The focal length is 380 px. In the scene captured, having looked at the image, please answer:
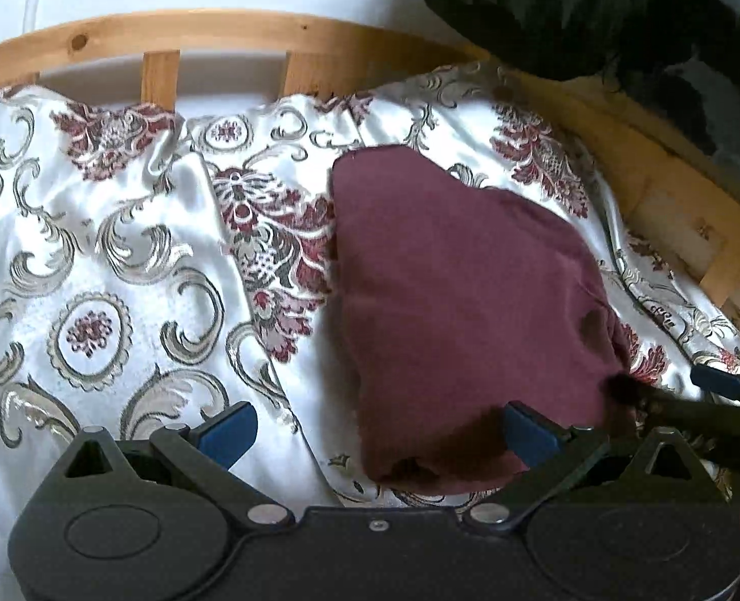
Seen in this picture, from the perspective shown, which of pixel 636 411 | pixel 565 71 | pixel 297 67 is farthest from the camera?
pixel 297 67

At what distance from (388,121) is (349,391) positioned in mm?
326

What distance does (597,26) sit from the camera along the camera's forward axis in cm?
25.8

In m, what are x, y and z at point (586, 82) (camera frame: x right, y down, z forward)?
(0.333, -0.344, 0.449)

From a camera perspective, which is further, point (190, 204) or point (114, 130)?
point (114, 130)

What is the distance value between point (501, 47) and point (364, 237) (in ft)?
0.932

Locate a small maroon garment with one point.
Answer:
(456, 293)

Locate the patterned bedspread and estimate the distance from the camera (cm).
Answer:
[122, 247], 24.7 cm

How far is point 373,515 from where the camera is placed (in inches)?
2.33

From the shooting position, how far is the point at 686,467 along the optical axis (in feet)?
0.193

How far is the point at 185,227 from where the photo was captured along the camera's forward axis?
0.872ft

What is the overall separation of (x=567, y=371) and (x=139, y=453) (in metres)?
0.204

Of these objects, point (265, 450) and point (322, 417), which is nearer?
point (265, 450)

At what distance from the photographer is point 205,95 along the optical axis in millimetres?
415

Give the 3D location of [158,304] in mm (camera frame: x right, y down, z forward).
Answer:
(-145, 2, 232)

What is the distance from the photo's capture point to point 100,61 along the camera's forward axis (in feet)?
0.972

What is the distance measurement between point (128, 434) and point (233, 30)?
447mm

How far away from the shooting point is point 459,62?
21.31 inches

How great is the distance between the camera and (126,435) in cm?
17.4
